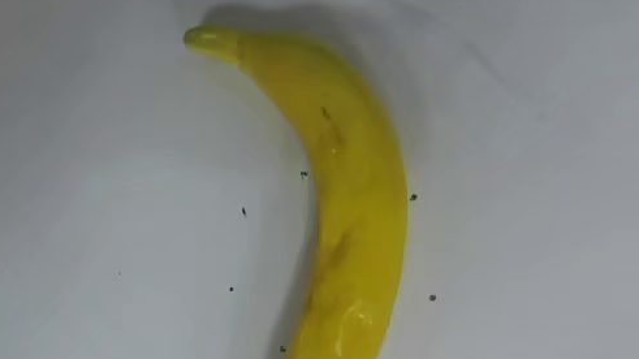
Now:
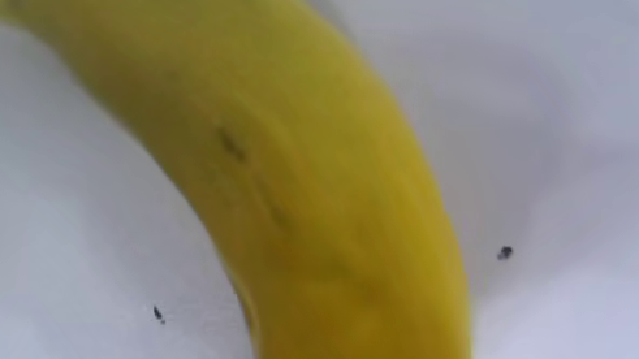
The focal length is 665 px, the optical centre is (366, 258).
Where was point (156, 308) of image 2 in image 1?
[244, 209]
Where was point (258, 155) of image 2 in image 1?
[308, 123]
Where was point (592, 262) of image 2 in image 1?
[454, 205]
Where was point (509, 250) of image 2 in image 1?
[415, 196]
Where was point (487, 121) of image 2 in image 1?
[407, 134]
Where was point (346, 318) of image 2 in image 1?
[336, 190]
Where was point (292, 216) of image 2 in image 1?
[318, 147]
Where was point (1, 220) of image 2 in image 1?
[181, 157]
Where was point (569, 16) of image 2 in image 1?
[446, 92]
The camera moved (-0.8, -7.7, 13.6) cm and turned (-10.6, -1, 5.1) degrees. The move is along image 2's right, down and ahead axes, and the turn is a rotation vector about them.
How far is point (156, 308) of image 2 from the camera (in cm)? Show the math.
Same point in image 1: (244, 209)
Lens distortion: small
With the camera's turn undone = (244, 209) rotated by (10.6, 1, -5.1) degrees = (243, 94)
Shift in y = 94 - 308 = -214 px
Pixels from centre = 94 - 258 = -164 px
Depth = (focal length * move down - pixels from centre * move ahead) / shift = (665 * (-7.7) - (-164) * 13.6) / (-214) = (-5120.5 - (-2230.4)) / (-214) = -2890.1 / (-214) = 13.5 cm
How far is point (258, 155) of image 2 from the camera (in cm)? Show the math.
Same point in image 1: (308, 123)
Lens distortion: small
With the camera's turn undone = (308, 123) rotated by (10.6, 1, -5.1) degrees = (299, -6)
Shift in y = -6 - 155 = -161 px
Pixels from centre = -6 - 258 = -264 px
Depth = (focal length * move down - pixels from centre * move ahead) / shift = (665 * (-7.7) - (-264) * 13.6) / (-161) = (-5120.5 - (-3590.4)) / (-161) = -1530.1 / (-161) = 9.5 cm
